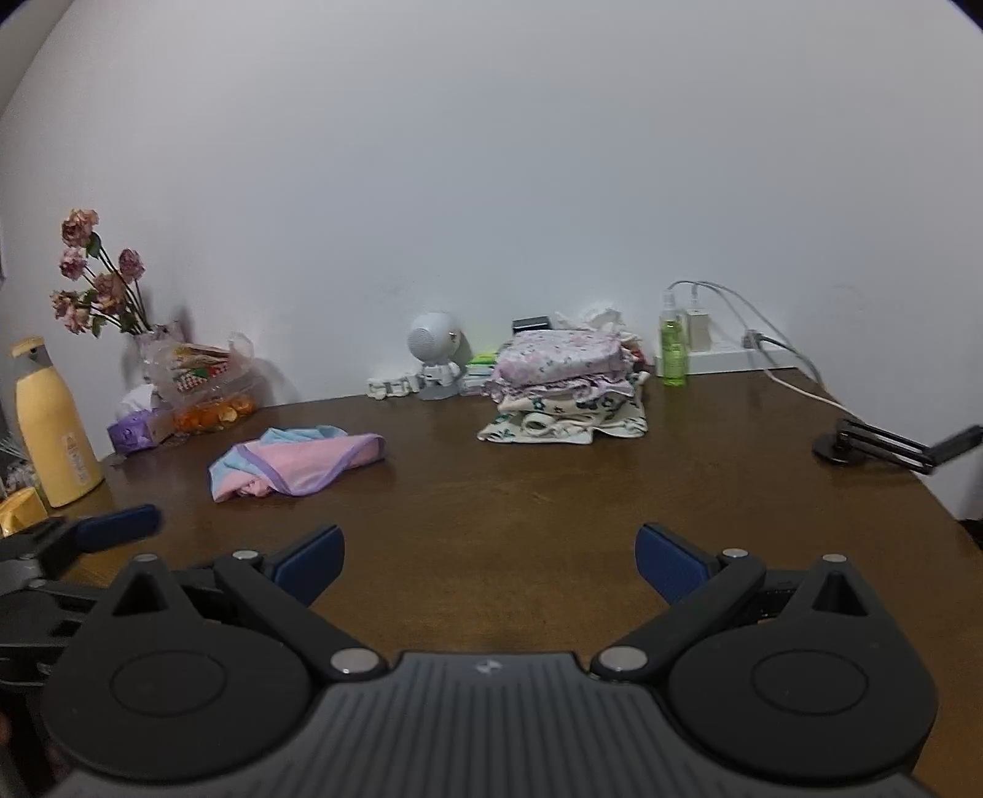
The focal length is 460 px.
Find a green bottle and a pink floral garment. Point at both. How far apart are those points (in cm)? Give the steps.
Green bottle: at (670, 325), depth ≈ 55.7 cm
Pink floral garment: at (537, 356), depth ≈ 46.0 cm
Difference across the image ≈ 19.5 cm
Depth difference = 55.7 - 46.0 = 9.7 cm
Straight-line distance = √(difference across the image² + depth difference²) = √(19.5² + 9.7²) = 21.8 cm
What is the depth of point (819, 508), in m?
0.281
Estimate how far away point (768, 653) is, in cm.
5.1
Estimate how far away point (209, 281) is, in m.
0.822
